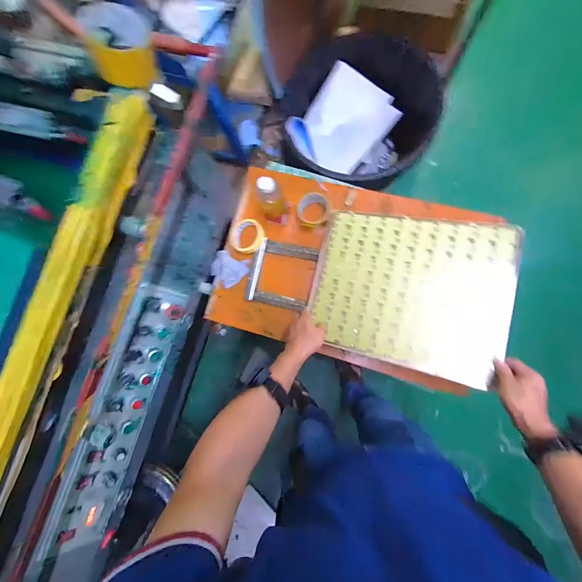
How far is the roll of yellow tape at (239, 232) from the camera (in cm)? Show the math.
Edges: (247, 218), (247, 254)
Physical span ≈ 10.0 cm
Span in pixels = 254 − 218 = 36 px
Focal length ≈ 270 px
Distance from the camera = focal length × physical span ÷ span in pixels = 270 × 10.0 ÷ 36 = 75.0 cm
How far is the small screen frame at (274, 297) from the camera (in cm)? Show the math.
Edges: (287, 243), (273, 306)
Physical span ≈ 17.6 cm
Span in pixels = √((287 − 273)² + (306 − 243)²) = 65 px
Distance from the camera = focal length × physical span ÷ span in pixels = 270 × 17.6 ÷ 65 = 73.1 cm
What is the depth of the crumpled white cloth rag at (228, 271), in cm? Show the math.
Edges: (213, 261), (247, 274)
Physical span ≈ 10.5 cm
Span in pixels = √((247 − 213)² + (274 − 261)²) = 36 px
Distance from the camera = focal length × physical span ÷ span in pixels = 270 × 10.5 ÷ 36 = 78.8 cm
